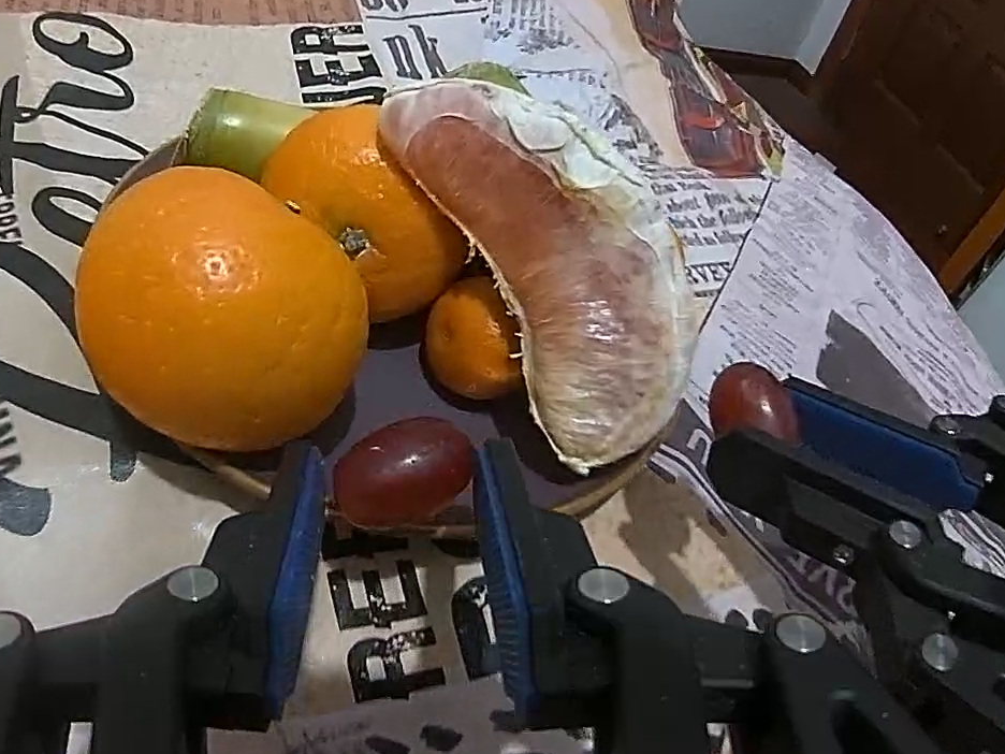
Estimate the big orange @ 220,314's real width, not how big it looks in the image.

around 0.063 meters

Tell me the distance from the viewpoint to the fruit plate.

around 0.189 meters

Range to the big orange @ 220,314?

around 0.120 meters

